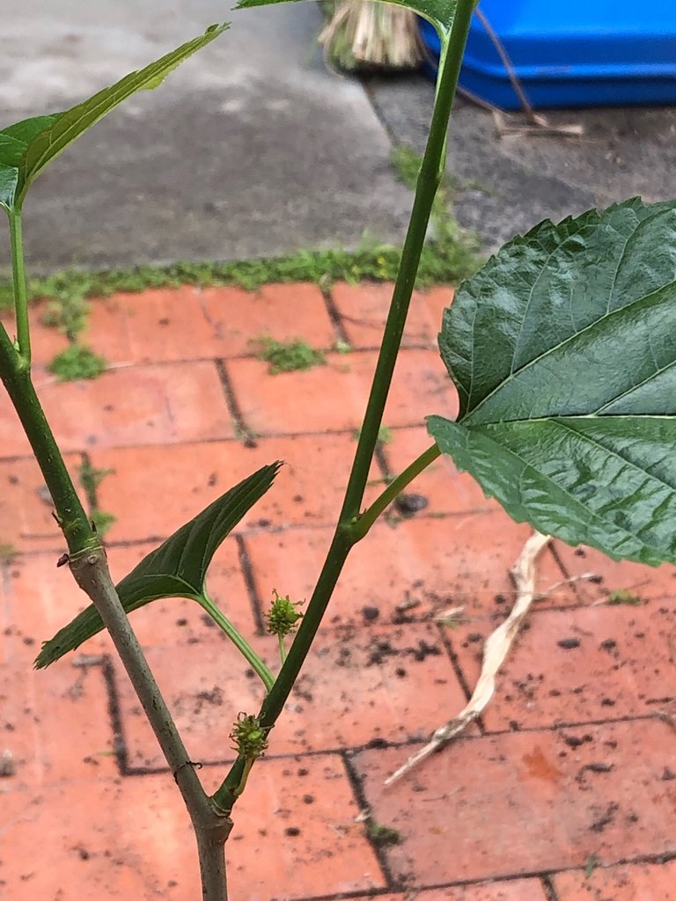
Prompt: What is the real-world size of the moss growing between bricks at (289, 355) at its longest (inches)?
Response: 2 in.

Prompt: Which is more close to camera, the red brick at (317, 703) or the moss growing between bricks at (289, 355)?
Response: The red brick.

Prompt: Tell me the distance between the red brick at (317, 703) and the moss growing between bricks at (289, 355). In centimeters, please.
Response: 39 cm.

